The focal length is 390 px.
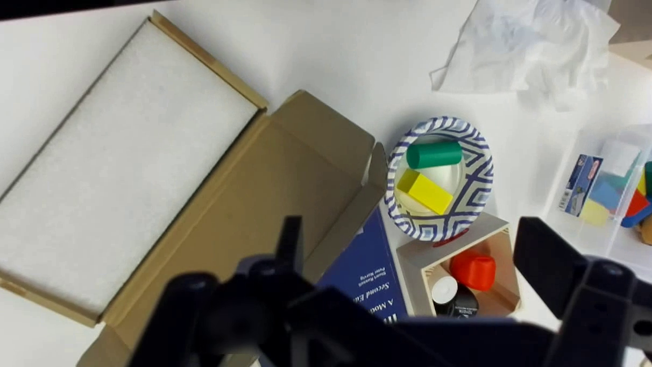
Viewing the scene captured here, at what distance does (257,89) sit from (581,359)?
0.388 meters

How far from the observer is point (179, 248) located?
0.395 m

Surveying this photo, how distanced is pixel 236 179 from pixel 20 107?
0.643ft

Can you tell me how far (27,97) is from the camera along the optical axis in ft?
1.161

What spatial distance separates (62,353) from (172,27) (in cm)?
35.1

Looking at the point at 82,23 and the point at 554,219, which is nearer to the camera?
the point at 82,23

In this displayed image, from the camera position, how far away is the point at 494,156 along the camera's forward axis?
21.10 inches

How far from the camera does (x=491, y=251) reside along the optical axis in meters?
0.525

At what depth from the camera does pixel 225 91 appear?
1.308 feet

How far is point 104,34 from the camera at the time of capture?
0.362 meters

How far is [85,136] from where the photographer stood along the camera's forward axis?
0.368 metres

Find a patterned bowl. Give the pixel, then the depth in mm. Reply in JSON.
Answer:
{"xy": [438, 180], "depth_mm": 508}

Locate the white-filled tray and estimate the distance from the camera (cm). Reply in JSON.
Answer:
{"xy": [127, 157], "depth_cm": 38.1}

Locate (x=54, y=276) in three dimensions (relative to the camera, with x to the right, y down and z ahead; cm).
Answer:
(-25.8, 8.8, 38.0)

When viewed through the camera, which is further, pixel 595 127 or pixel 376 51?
pixel 595 127

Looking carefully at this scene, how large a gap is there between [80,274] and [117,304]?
0.046 m

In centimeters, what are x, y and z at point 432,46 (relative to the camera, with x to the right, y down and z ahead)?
(12.7, -16.4, 47.2)

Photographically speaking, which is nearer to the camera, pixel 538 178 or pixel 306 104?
pixel 306 104

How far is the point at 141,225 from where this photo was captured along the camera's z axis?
1.304 ft
